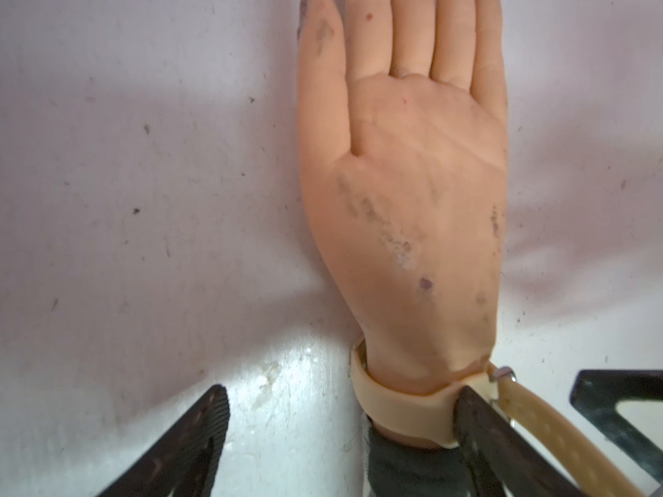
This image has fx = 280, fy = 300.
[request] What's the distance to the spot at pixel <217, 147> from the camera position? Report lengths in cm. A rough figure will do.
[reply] 10 centimetres
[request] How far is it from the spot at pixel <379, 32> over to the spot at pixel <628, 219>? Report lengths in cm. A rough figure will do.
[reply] 25 centimetres
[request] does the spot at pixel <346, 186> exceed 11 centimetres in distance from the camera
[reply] no
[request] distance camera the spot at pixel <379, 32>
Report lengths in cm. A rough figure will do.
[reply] 9 centimetres
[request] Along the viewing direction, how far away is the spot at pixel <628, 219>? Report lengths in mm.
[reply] 213 millimetres
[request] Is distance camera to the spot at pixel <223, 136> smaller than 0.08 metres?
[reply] no
